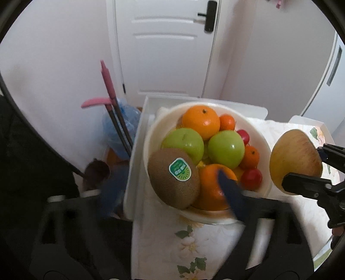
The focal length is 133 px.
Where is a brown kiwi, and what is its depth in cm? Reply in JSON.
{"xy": [174, 181], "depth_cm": 10.8}
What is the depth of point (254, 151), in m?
0.169
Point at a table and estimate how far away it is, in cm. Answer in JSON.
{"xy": [138, 138], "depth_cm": 16.9}
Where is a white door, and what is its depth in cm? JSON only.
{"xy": [168, 47], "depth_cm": 87.9}
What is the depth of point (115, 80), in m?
1.051
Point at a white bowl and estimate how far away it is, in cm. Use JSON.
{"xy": [151, 133], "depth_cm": 17.7}
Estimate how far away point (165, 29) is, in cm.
75.6
